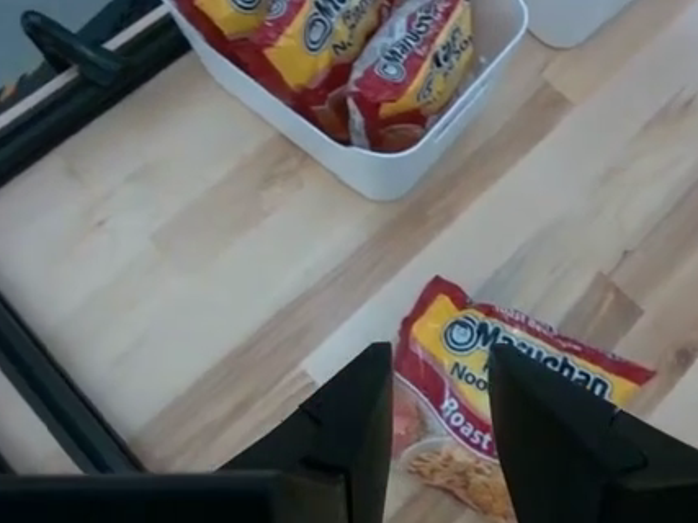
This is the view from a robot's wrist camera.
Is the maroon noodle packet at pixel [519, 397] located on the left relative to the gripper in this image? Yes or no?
no
